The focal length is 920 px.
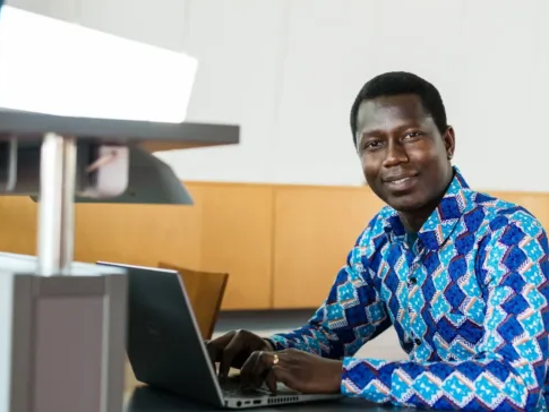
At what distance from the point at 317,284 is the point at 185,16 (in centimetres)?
119

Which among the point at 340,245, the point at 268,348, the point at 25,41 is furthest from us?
the point at 340,245

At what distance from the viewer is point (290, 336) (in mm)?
1769

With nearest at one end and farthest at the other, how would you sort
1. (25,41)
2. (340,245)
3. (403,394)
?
(25,41), (403,394), (340,245)

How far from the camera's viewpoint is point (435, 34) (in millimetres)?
4128

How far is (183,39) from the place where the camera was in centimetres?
364

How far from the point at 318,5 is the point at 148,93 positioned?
229 centimetres

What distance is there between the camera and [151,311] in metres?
1.23

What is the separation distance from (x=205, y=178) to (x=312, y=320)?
1.87 meters

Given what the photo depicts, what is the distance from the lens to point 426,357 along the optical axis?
1.75 metres

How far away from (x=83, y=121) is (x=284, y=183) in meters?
2.72

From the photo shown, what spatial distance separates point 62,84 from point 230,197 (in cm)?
206

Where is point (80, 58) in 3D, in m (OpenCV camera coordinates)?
(-0.30, -0.23, 1.43)

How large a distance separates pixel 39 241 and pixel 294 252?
263 cm

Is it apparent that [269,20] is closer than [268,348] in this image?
No

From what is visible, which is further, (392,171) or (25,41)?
(392,171)

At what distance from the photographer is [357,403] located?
50.0 inches

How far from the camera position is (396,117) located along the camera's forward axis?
5.73 ft

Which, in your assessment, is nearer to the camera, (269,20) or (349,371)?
(349,371)

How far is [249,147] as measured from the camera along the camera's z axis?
12.4ft

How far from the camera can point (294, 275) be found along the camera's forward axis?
133 inches

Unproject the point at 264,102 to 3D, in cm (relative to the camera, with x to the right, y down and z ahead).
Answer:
(-4, -43, 380)

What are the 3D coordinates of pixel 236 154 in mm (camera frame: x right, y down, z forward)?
(-157, -211, 3762)
